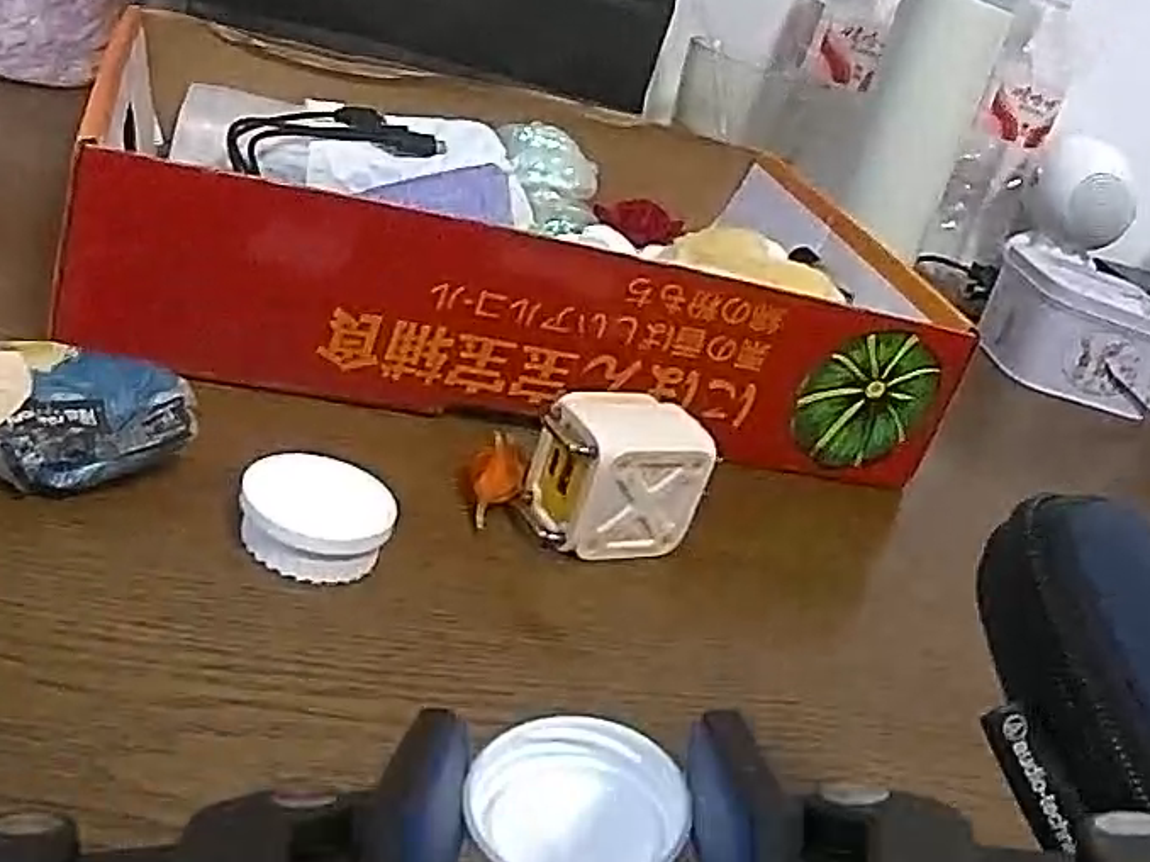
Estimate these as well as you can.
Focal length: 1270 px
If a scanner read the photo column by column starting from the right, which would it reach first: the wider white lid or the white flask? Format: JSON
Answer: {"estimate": "the white flask"}
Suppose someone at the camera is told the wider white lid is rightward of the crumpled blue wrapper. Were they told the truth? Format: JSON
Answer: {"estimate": "yes"}
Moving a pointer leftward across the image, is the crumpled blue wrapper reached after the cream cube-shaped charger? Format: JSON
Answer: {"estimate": "yes"}
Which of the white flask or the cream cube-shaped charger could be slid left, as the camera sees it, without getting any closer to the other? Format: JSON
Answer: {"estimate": "the cream cube-shaped charger"}
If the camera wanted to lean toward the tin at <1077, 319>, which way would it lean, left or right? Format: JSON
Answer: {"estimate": "right"}
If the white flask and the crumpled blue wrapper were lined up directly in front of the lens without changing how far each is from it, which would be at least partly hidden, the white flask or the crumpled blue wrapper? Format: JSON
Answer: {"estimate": "the white flask"}
